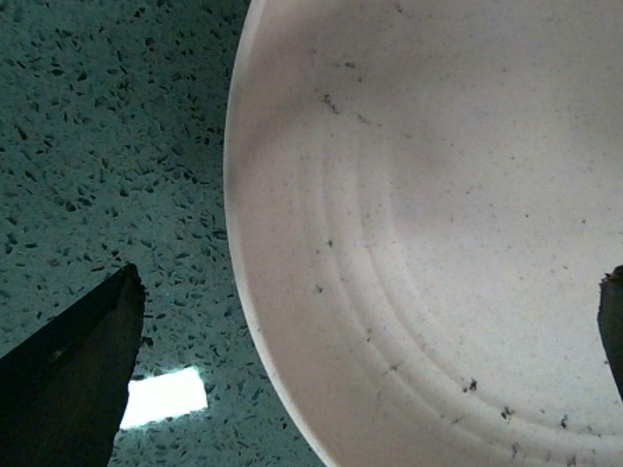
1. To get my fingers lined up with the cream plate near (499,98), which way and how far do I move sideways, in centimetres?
3.7 cm right
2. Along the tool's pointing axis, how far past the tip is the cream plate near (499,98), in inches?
2.1 in
